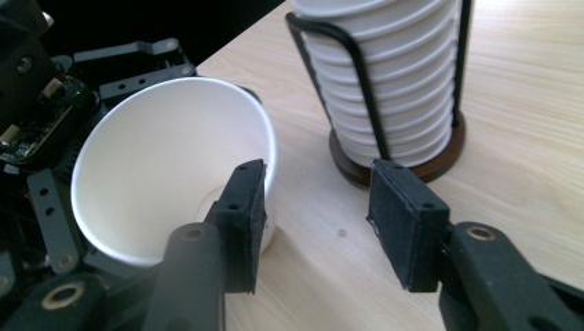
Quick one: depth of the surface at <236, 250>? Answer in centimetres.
7.0 cm

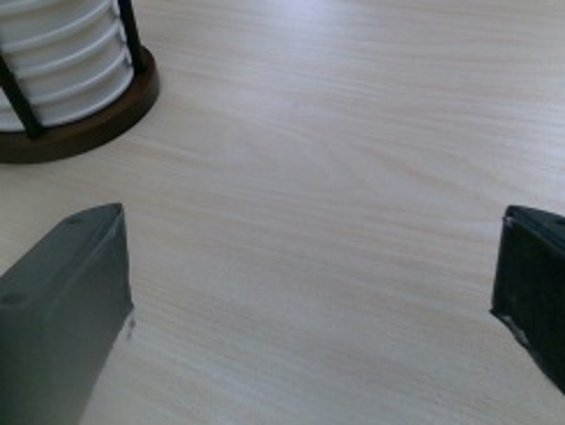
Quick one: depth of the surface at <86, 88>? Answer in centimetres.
22.4 cm

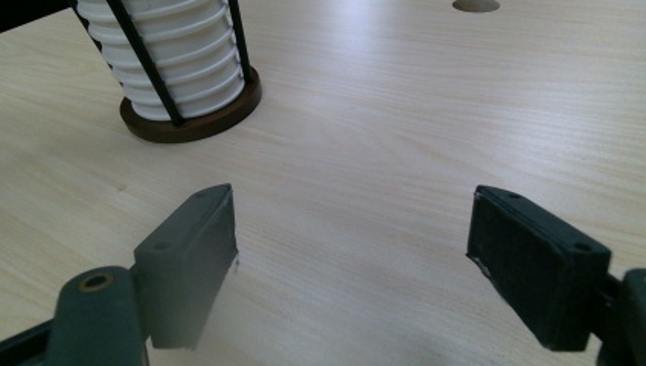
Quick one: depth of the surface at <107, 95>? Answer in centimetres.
28.7 cm

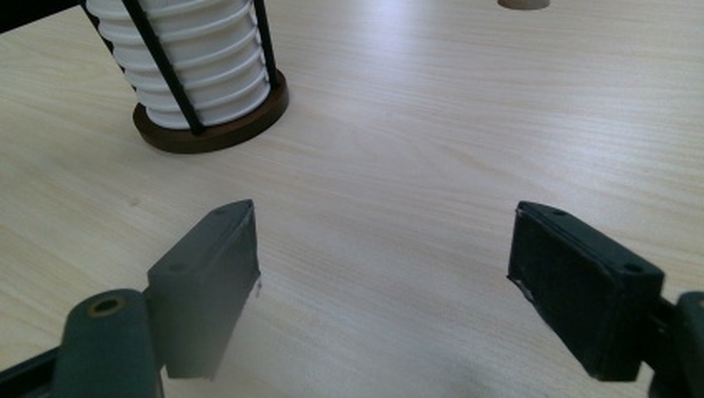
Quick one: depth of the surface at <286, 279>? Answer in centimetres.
15.7 cm

